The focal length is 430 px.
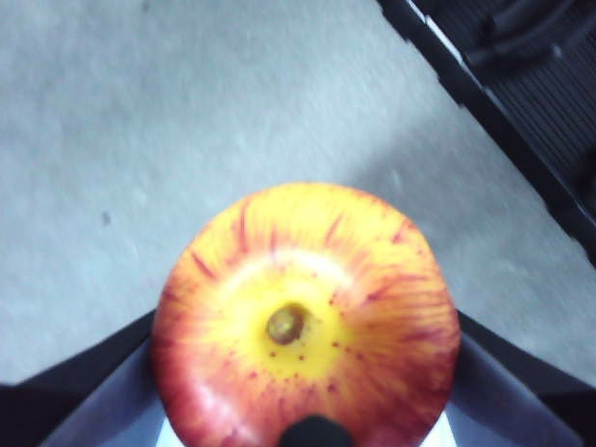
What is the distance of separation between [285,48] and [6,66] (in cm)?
15.5

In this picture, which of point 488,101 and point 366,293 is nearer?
point 366,293

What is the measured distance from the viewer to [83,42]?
9.66 inches

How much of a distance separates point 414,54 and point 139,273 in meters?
0.21

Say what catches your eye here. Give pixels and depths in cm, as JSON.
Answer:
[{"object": "apple", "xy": [307, 314], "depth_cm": 8.4}]

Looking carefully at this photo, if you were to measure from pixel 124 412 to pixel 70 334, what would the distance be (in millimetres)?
176

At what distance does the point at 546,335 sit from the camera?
0.26m

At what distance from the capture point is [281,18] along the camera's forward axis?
0.26 meters

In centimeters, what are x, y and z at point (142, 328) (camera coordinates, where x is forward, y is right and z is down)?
(10.4, -3.7, 2.5)

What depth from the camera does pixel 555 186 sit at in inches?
9.94

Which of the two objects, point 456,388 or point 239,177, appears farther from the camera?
point 239,177

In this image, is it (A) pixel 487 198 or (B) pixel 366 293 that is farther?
(A) pixel 487 198

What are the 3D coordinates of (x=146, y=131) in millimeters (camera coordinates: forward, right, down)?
(247, -85, -52)

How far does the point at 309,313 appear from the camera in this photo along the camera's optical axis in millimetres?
84

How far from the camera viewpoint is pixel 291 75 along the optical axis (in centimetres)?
25.5

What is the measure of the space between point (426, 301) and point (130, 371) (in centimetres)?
6.1

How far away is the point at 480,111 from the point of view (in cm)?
25.7

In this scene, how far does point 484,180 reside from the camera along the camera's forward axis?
26.3 centimetres
